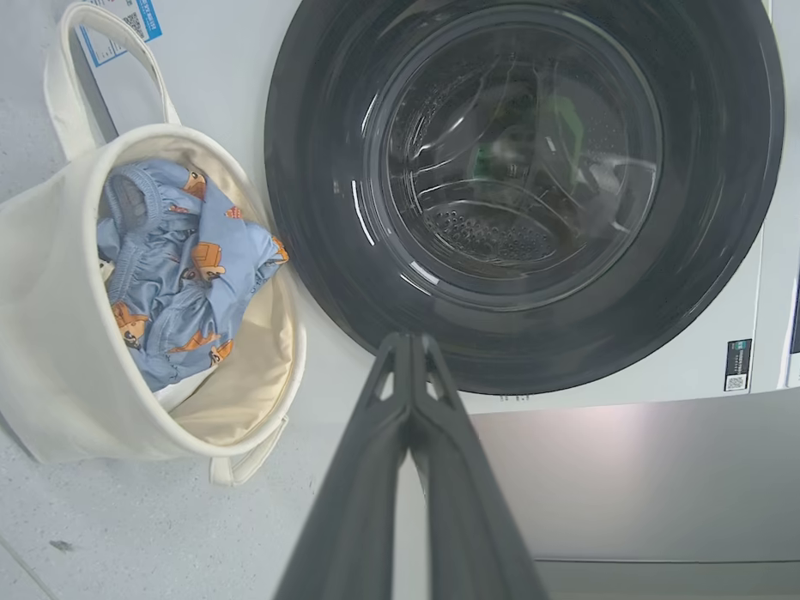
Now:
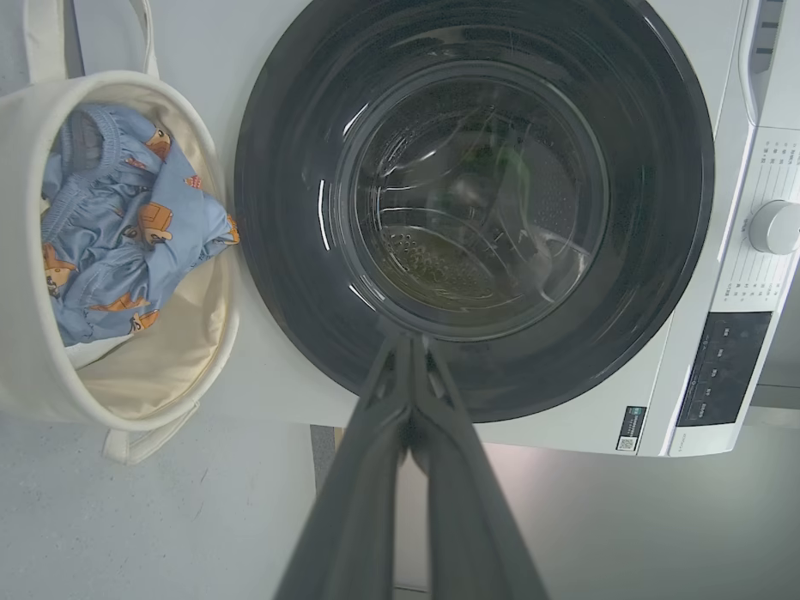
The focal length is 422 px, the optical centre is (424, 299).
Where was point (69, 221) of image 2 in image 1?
[133, 277]
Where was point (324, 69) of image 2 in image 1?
[328, 68]
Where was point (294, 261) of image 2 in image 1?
[346, 265]
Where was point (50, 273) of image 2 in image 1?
[127, 328]
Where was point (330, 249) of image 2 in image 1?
[374, 244]
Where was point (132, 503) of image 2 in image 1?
[258, 515]
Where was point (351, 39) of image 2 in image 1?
[346, 29]
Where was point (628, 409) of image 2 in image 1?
[730, 344]
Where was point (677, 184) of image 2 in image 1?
[737, 82]
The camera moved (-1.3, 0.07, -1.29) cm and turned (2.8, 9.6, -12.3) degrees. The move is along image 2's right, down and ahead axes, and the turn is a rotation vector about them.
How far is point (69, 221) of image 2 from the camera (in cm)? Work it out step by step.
Same point in image 1: (133, 277)
Lens distortion: too large to triangulate
Depth by eye ≈ 30.1 cm
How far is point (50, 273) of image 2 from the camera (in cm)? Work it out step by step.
Same point in image 1: (127, 328)
Lens distortion: too large to triangulate
Depth by eye ≈ 28.6 cm
